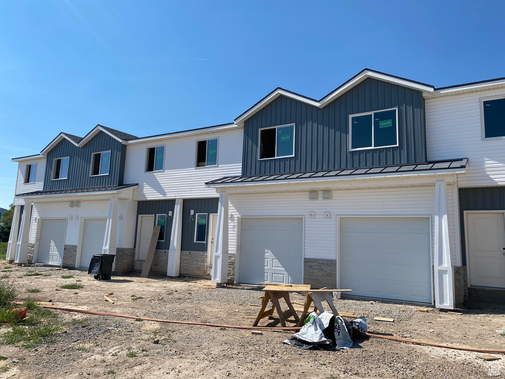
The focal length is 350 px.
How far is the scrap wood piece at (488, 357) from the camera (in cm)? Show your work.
Endpoints: (476, 357), (500, 357)
True span ~ 35.2 cm
Span in the image = 500 - 476 = 24 px
Depth = focal length * true span / span in the image = 350 * 35.2 / 24 = 513.3 cm
